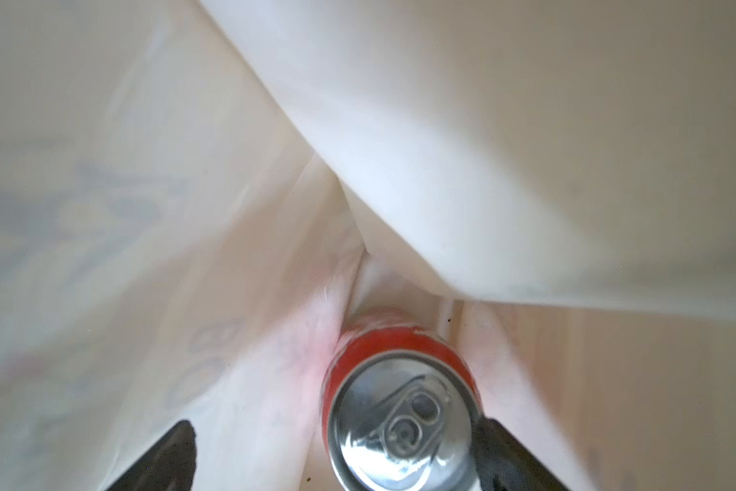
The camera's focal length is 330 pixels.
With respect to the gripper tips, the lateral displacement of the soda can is 2.0 centimeters to the right.
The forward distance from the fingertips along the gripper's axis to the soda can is 0.8 centimeters.
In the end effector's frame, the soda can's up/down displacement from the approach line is 3.0 centimeters down.
